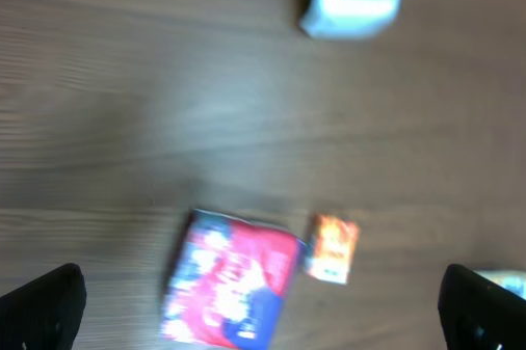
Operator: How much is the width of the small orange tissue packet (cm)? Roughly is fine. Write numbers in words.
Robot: five centimetres
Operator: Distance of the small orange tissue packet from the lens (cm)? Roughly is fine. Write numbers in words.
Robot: forty centimetres
